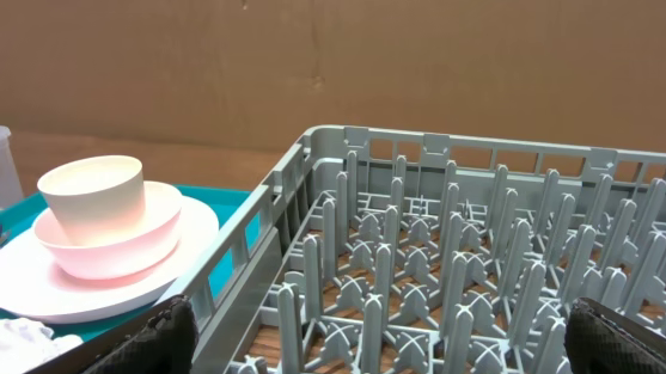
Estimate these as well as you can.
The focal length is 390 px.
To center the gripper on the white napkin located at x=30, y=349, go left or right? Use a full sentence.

With respect to the fingers, the white napkin is located on the left.

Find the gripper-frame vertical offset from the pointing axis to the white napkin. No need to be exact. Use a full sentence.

In the wrist camera image, the vertical offset of the white napkin from the gripper's pointing line is 15 cm down.

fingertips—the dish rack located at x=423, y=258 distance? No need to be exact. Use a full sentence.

From the fingertips, the distance to the dish rack located at x=423, y=258 comes to 27 cm.

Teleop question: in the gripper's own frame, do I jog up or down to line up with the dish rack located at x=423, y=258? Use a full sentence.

In the end effector's frame, pointing straight at the dish rack located at x=423, y=258 requires the gripper to move down.

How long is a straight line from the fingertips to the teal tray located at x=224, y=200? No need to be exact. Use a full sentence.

The gap between the jaw tips and the teal tray is about 43 cm.

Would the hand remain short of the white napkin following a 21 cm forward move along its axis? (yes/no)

No.

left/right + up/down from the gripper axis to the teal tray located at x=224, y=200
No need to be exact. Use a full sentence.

The alignment correction needed for the teal tray located at x=224, y=200 in gripper coordinates is 19 cm left and 16 cm down.

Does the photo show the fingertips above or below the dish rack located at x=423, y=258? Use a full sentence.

In the photo, the fingertips are below the dish rack located at x=423, y=258.

